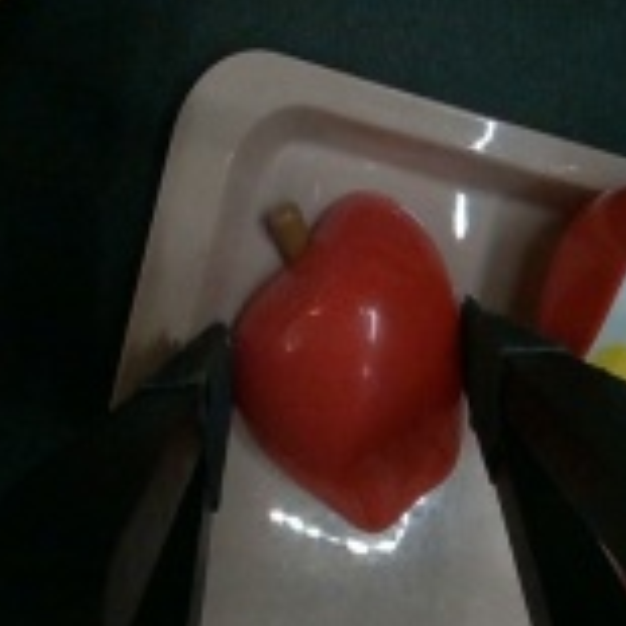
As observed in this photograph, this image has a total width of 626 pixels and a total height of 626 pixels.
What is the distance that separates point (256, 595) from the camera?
0.148m

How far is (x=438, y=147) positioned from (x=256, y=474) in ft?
0.217

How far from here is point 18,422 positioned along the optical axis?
0.133 meters

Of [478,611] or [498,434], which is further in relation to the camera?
[478,611]

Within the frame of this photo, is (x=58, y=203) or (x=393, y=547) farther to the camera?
(x=393, y=547)

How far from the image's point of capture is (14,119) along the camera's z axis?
4.83 inches

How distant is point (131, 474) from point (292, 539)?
62 millimetres

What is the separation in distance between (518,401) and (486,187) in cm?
3.5

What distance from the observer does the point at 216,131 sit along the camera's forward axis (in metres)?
0.119

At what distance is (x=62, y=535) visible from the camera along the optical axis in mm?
80

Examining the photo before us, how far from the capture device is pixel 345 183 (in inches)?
5.12

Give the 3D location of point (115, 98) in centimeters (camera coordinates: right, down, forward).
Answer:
(-3.9, -3.2, 12.4)

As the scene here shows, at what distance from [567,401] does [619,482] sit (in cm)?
2.0

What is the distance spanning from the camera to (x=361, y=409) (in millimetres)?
124

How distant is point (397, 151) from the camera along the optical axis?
0.125m

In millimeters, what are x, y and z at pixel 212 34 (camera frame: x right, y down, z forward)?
(-20, -41, 123)
